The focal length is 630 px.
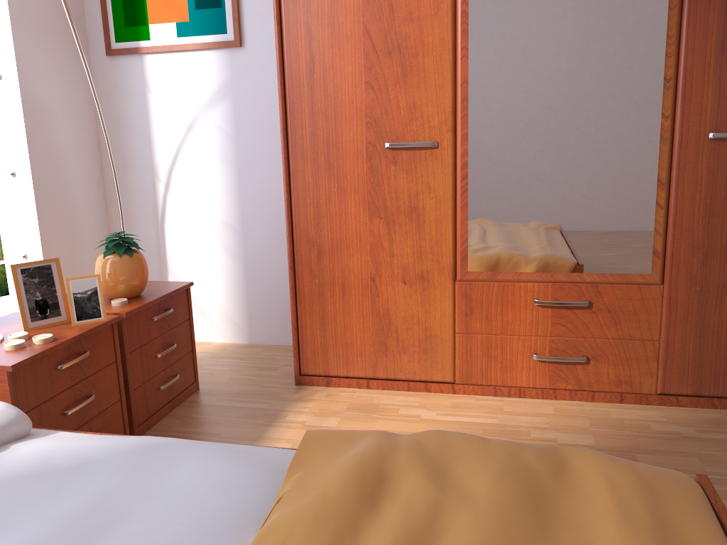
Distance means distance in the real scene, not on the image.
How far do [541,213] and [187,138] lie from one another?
1613mm

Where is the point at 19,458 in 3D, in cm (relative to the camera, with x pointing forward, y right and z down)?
(126, -69, 37)

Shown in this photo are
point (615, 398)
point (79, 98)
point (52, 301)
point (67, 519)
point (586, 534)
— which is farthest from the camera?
point (79, 98)

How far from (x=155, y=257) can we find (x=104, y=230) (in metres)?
0.27

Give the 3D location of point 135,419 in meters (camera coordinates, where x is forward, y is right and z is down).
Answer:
(2.01, -0.73, 0.47)

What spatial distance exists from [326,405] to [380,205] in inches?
29.1

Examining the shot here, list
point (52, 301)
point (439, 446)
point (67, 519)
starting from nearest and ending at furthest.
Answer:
point (67, 519) → point (439, 446) → point (52, 301)

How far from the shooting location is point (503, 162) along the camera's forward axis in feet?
6.90

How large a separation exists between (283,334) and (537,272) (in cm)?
127

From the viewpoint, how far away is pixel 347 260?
2298 millimetres

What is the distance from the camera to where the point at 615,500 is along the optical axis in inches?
40.5

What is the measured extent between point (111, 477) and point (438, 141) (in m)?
1.45

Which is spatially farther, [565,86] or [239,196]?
[239,196]

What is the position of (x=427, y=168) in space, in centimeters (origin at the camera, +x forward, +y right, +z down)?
(217, 22, -36)

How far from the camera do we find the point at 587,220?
6.83 feet

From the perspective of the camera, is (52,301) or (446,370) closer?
(52,301)

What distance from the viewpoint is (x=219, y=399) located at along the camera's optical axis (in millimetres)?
2338

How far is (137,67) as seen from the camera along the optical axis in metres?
2.81

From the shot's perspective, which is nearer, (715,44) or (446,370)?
(715,44)

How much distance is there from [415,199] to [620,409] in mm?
999

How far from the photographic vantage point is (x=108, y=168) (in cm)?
295

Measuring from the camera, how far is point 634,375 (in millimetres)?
2165

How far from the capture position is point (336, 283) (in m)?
2.33
